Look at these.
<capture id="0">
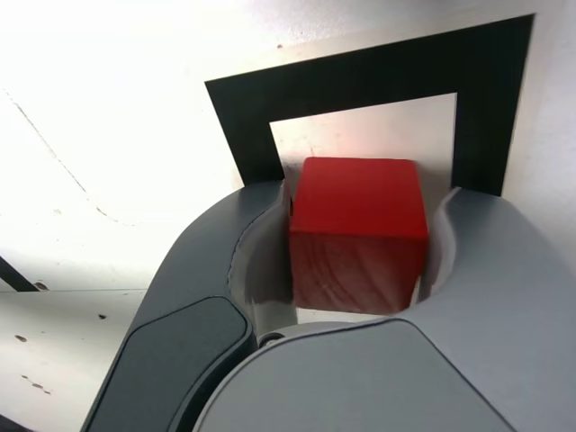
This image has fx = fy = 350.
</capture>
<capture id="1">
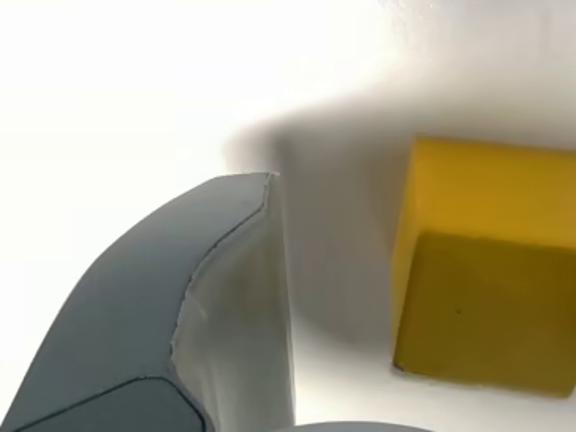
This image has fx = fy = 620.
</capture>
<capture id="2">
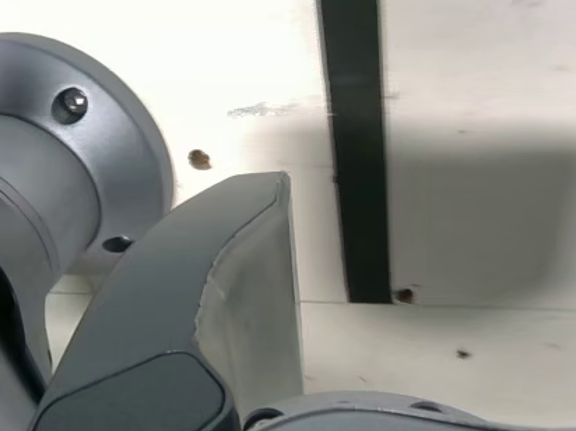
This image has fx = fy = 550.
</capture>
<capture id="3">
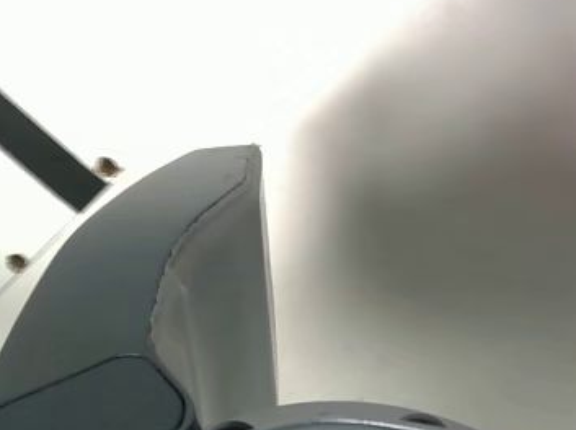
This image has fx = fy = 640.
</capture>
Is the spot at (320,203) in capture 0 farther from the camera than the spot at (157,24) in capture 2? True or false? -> false
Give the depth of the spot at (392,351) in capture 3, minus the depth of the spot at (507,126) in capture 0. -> 14.0 cm
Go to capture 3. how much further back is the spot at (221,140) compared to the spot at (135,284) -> 13.2 cm
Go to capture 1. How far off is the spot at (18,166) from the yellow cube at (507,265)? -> 12.9 cm
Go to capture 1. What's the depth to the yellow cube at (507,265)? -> 10.5 cm
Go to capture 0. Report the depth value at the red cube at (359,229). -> 10.2 cm
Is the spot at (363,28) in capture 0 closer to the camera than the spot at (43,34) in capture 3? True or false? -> true
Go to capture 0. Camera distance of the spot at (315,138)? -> 12.6 cm
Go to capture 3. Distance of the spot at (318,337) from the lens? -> 25.4 cm
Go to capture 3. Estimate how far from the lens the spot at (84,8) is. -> 19.9 cm
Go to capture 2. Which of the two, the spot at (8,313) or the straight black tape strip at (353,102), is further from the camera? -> the straight black tape strip at (353,102)
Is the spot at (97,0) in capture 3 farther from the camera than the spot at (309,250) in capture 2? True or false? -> false
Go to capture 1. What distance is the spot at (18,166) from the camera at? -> 16.7 cm
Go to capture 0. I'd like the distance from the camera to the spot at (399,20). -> 9.8 cm
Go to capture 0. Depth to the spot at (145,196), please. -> 15.8 cm
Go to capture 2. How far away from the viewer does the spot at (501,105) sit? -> 18.2 cm
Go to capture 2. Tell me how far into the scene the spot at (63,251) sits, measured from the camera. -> 18.9 cm
